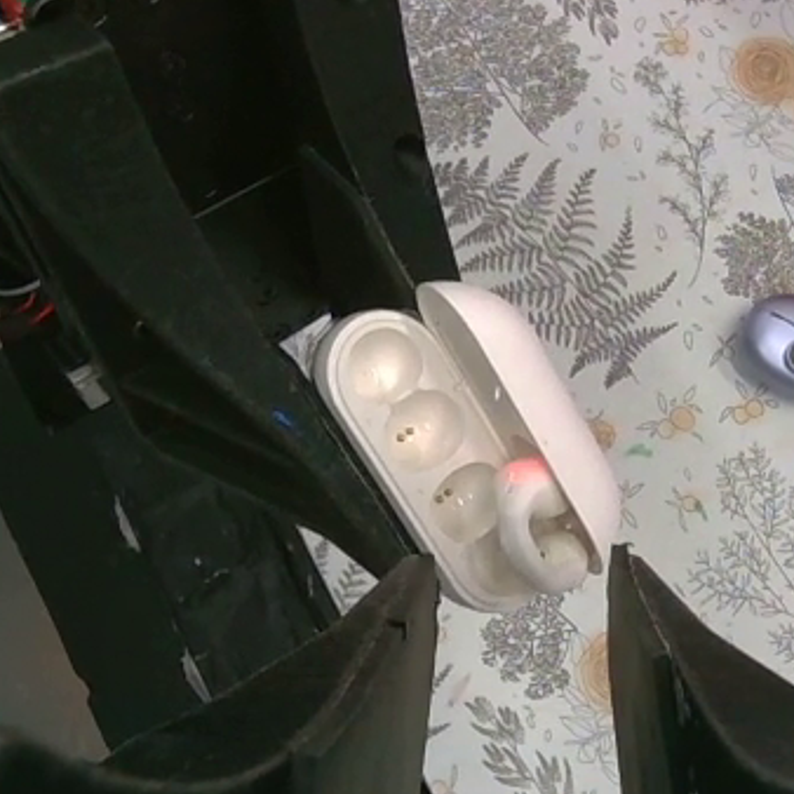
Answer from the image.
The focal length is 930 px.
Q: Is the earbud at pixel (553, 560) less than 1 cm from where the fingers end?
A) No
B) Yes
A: A
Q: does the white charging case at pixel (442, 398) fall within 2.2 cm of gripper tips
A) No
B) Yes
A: A
